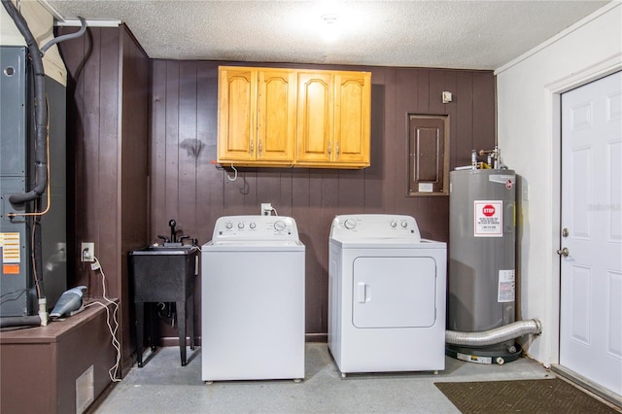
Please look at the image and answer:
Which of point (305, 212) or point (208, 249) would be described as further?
point (305, 212)

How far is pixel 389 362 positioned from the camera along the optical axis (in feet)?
8.63

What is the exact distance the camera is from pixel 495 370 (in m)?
2.80

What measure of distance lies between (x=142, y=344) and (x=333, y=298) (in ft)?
4.65

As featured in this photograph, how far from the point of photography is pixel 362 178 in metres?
3.39

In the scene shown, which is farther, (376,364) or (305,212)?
(305,212)

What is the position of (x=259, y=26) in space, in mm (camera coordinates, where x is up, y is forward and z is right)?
(1234, 2660, -349)

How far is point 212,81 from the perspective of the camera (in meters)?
3.28

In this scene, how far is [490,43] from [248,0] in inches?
71.5

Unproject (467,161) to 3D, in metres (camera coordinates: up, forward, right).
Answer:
(0.41, 3.49, 1.41)

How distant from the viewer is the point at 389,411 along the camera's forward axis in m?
2.24

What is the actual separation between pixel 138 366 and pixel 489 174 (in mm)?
2953

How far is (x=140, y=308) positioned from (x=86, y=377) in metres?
0.61

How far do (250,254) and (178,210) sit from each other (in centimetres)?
107

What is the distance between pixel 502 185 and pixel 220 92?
2274 mm

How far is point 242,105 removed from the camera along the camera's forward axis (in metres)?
2.99

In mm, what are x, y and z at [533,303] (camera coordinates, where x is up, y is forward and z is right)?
(-746, 2996, 1713)

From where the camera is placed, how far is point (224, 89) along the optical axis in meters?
2.96

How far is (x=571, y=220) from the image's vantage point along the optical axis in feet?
8.90

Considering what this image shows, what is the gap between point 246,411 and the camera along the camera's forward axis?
2213mm
